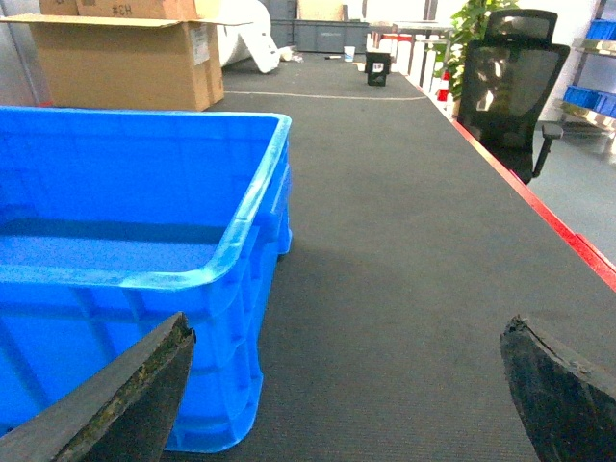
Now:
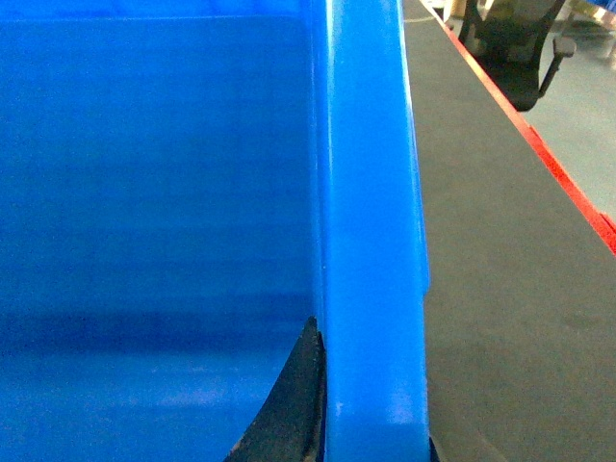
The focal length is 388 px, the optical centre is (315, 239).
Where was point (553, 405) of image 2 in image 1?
hidden
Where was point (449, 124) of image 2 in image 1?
[435, 169]
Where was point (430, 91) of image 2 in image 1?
[419, 147]
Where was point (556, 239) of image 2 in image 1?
[531, 252]
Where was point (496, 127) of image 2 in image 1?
[478, 173]
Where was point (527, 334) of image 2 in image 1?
[496, 322]
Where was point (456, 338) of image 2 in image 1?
[422, 322]
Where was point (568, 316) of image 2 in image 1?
[539, 310]
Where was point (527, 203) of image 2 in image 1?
[504, 226]
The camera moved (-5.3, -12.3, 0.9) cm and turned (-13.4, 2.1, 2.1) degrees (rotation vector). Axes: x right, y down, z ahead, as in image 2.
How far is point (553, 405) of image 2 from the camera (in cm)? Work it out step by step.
Match in image 1: hidden, so can't triangulate
Depth by eye ~ 37.1 cm
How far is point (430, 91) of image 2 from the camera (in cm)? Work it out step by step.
Match in image 1: (419, 147)
Lens distortion: small
With the camera's turn undone = (419, 147) rotated by (13.4, -2.1, -2.1) degrees = (407, 41)
Shift in y = 41 - 91 = -50 px
Pixels from centre = 41 - 239 = -198 px
Depth = (focal length * move down - pixels from centre * move ahead) / shift = (388 * (-12.3) - (-198) * 0.9) / (-50) = (-4772.4 - (-178.2)) / (-50) = -4594.2 / (-50) = 91.9 cm
